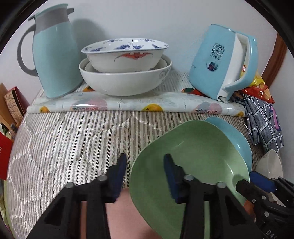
Prompt: Give me the direct distance from the blue plate at pixel (x=233, y=136) to the large white bowl at pixel (x=125, y=81).
Response: 9.2 in

Prompt: How much distance separates the camera from the blue plate at pixel (x=233, y=136)?
Response: 7.2 in

Prompt: Is the patterned bowl at pixel (x=125, y=53) more distant from the camera than 8 in? Return a boolean.
Response: False

Prompt: How far is the large white bowl at pixel (x=125, y=81) from me, looking through this camera?
Response: 6.2 in

Prompt: the camera and the green plate at pixel (x=193, y=162) less than 2.6 in apart? Return a boolean.
Response: False

Prompt: Which is nearer to the camera, would you say: the spot at (x=175, y=68) or the blue kettle at pixel (x=220, y=61)?
Response: The blue kettle at pixel (x=220, y=61)

Prompt: Find the depth of the spot at (x=161, y=194).
Response: 4.7 in

